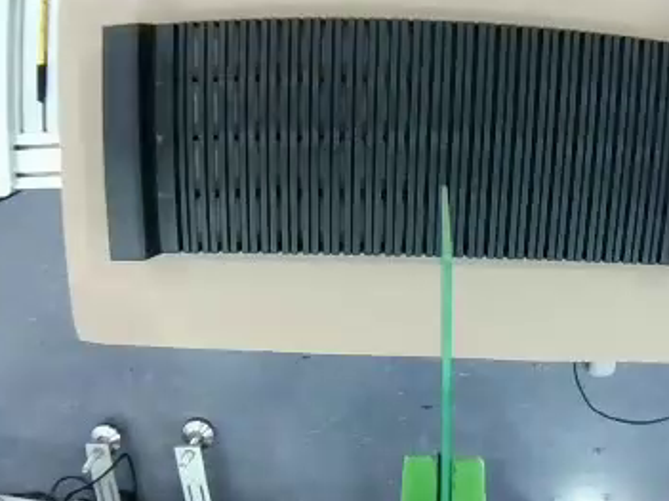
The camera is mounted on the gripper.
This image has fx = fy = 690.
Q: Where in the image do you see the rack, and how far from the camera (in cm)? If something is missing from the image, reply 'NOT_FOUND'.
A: (x=262, y=143), 50.7 centimeters
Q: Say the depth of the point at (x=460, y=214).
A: The camera is 50.8 centimeters from the point at (x=460, y=214).
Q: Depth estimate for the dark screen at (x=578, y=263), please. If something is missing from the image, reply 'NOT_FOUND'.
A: NOT_FOUND
